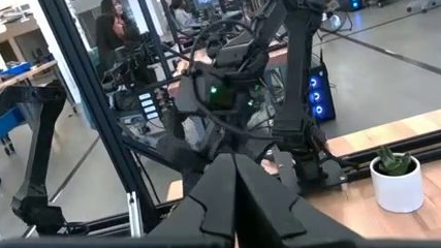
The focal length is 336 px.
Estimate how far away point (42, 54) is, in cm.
490.9
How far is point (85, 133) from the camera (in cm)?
467.7
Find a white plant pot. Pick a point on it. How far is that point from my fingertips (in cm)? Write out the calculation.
Where the fingertips would meet: at (236, 169), depth ≈ 10.9 cm
White plant pot: at (393, 180), depth ≈ 53.7 cm
Forward = object depth − fingertip depth = 53.7 − 10.9 = 42.8 cm
Right of the fingertips ≈ 29.5 cm
Down from the fingertips ≈ 9.1 cm
Total distance = √(forward² + right² + down²) = √(42.8² + 29.5² + 9.1²) = 52.8 cm
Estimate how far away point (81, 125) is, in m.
5.088
